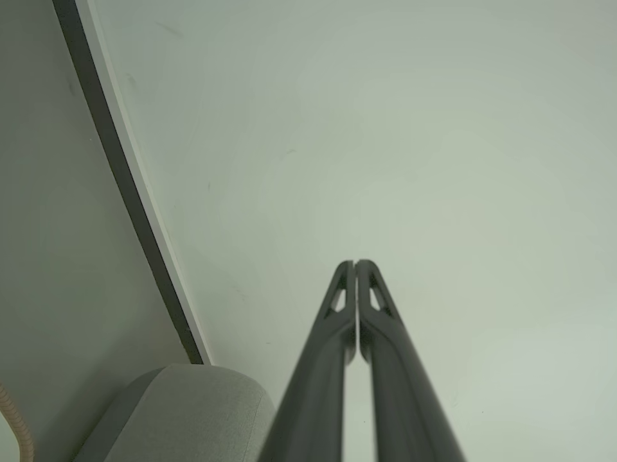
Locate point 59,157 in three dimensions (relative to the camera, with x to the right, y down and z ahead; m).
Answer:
(-0.425, -0.126, 0.583)

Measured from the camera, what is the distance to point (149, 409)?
61.2 centimetres

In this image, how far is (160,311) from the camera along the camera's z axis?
861mm

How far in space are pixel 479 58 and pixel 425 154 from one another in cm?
18.2

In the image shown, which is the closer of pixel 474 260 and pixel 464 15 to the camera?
pixel 464 15

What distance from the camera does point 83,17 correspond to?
559mm

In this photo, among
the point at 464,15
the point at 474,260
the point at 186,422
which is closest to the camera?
the point at 464,15

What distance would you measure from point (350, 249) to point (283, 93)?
0.35 meters

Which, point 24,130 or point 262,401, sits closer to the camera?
point 24,130

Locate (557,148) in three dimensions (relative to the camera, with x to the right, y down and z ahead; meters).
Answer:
(0.482, -0.163, 0.553)

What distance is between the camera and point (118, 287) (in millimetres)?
719

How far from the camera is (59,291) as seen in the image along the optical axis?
22.82 inches

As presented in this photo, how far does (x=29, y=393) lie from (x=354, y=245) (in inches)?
24.64

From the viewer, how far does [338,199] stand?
0.67m

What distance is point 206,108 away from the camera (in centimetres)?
61.5

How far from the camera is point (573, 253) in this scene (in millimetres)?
649

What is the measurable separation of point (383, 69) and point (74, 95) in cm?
55.4

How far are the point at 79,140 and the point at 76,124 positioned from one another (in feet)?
0.10

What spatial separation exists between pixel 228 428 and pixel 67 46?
29.07 inches

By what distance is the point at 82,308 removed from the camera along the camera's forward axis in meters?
0.62

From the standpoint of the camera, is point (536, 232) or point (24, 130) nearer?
point (24, 130)

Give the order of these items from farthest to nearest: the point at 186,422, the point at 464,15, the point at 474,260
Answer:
the point at 474,260, the point at 186,422, the point at 464,15

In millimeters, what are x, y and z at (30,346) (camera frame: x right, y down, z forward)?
(-441, 184, 525)
